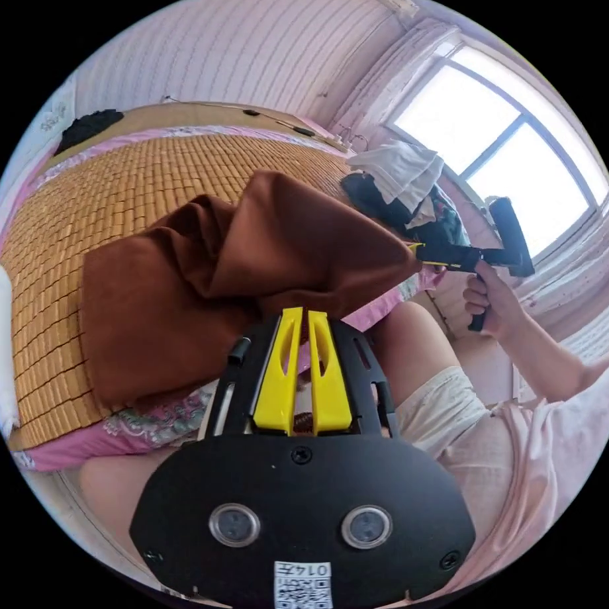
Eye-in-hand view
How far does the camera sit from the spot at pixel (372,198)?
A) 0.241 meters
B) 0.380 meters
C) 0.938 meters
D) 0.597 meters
D) 0.597 meters
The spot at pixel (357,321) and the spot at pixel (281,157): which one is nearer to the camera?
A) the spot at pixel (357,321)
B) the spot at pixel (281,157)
A) the spot at pixel (357,321)
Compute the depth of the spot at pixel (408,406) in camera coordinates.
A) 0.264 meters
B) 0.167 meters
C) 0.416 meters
A) 0.264 meters
